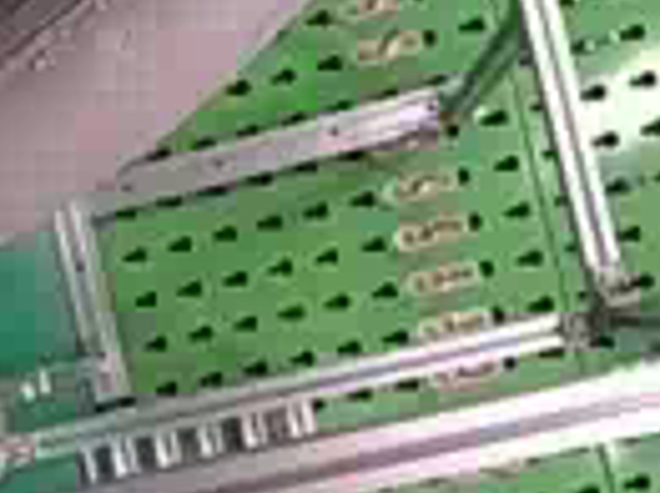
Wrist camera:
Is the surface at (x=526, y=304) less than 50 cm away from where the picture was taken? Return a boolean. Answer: false
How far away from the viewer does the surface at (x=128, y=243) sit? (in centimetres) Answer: About 118.3 cm.
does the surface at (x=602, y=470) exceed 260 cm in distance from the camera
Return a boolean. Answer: false
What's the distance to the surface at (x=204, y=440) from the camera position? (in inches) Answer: Around 39.8 in.
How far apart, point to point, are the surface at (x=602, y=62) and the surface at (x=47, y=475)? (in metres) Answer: Estimated: 0.704 m.
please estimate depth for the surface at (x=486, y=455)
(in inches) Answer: Close to 13.9 in.
